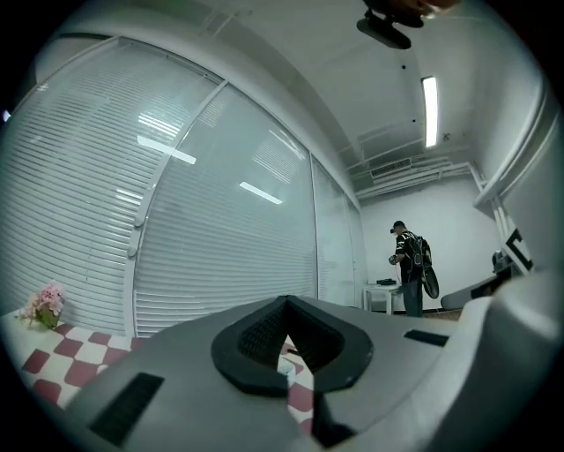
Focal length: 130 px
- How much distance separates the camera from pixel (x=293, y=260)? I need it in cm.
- 85.6 cm.
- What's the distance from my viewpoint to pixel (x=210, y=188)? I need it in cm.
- 54.9 cm.
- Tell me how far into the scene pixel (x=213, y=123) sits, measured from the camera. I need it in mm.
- 595 mm.
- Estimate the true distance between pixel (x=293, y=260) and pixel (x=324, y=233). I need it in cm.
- 53.1 cm.
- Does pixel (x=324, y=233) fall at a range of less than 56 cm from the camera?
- No.
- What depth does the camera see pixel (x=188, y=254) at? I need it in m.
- 0.437 m.
